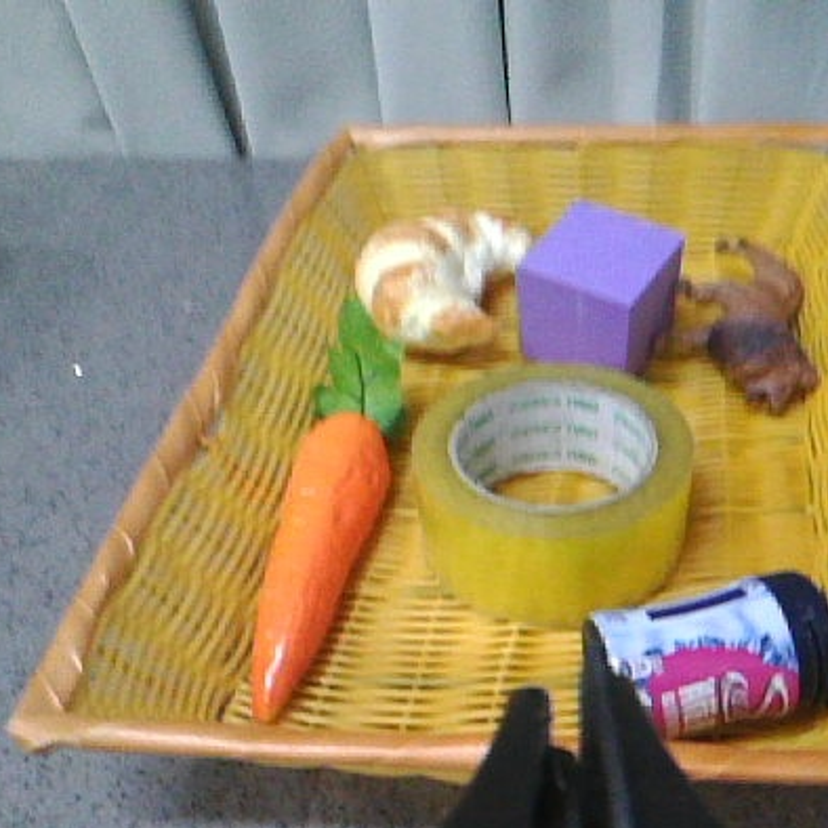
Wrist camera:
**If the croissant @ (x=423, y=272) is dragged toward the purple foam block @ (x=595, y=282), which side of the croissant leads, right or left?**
right

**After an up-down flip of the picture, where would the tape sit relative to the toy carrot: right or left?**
right

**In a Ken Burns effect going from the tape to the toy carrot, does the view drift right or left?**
left

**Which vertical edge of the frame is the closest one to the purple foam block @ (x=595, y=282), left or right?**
right

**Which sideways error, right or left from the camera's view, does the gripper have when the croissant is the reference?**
right

